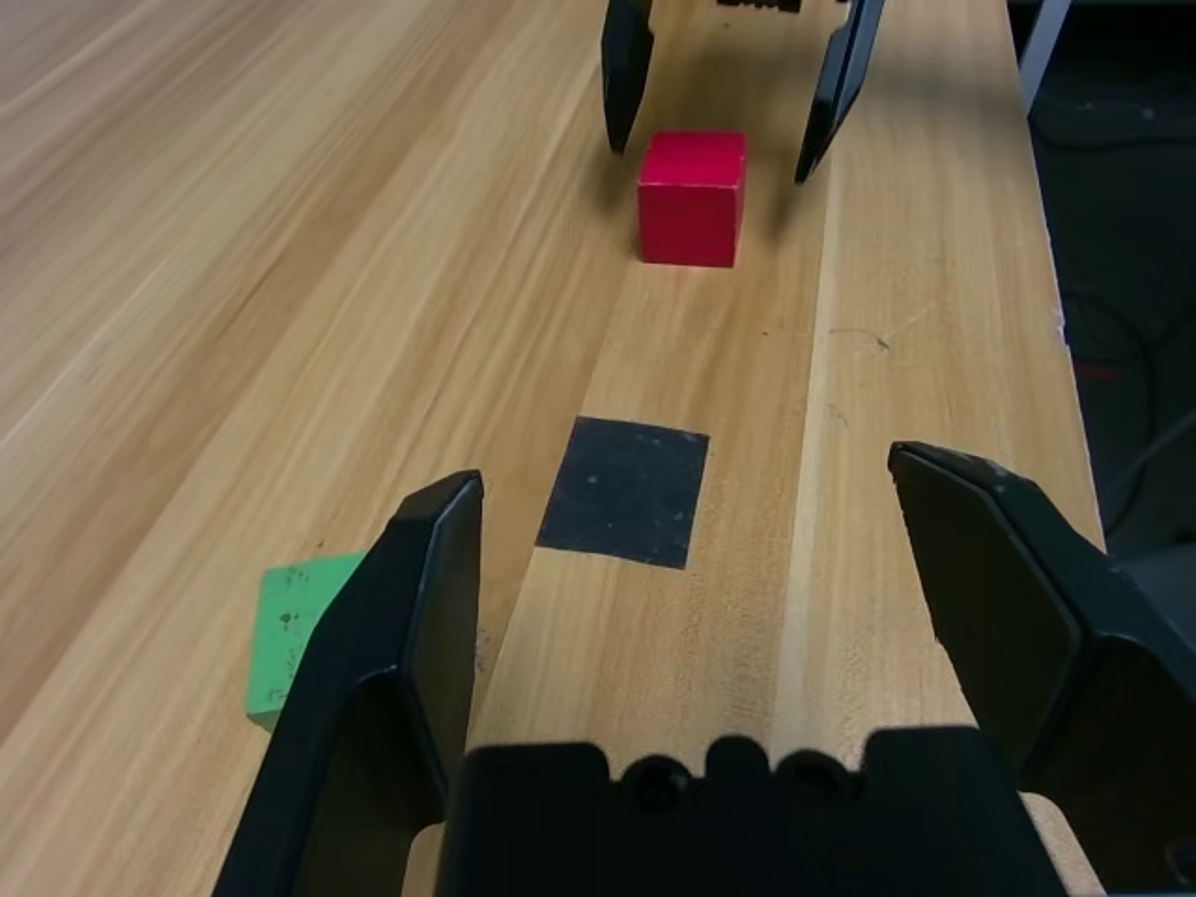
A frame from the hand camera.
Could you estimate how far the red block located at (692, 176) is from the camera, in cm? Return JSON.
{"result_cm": 29.5}
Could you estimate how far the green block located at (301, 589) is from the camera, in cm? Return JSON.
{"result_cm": 19.6}
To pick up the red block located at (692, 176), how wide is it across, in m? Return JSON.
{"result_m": 0.040}
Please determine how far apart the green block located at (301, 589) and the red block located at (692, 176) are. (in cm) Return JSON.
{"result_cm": 21.2}
